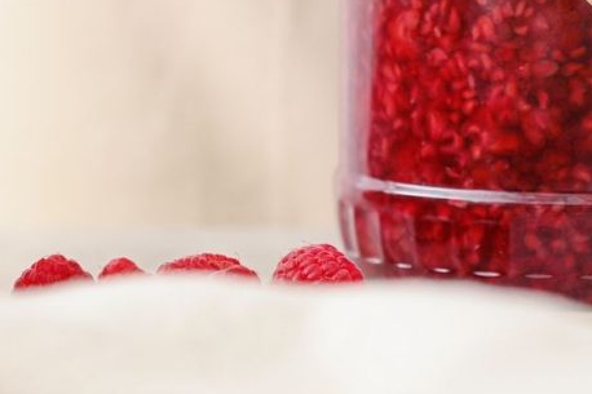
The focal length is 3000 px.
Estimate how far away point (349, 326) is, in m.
0.36
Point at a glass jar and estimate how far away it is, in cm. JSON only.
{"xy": [588, 109], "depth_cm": 50.4}
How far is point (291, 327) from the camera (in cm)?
36.7
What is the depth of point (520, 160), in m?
0.51
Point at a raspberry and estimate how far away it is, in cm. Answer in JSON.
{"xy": [208, 266], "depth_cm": 48.6}
